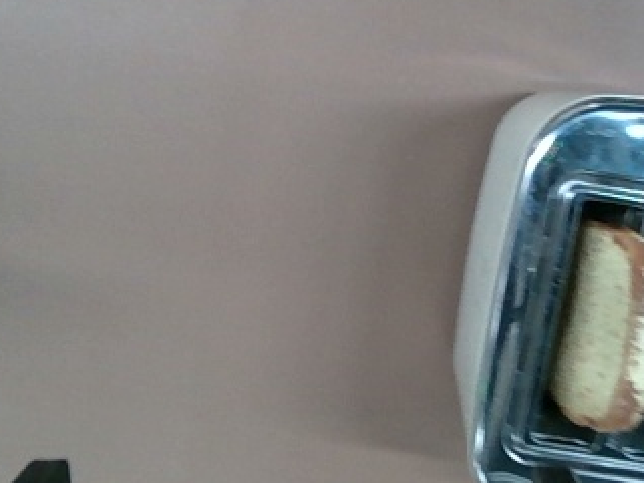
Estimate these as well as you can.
Q: Nearer to camera: the spot at (115,119), or the bread seen at (614,325)?
A: the spot at (115,119)
B: the bread seen at (614,325)
A: B
Q: From the camera, how far is the toaster seen at (520,296)?
A: 825 mm
B: 424 mm
A: B
Q: What's the range from the camera to the spot at (268,329)?
A: 630 mm
B: 1334 mm
C: 297 mm
A: A
Q: Can you measure the bread seen at (614,325) to the toaster seen at (520,296)?
A: 84 mm
B: 131 mm
C: 54 mm
D: 203 mm
A: C
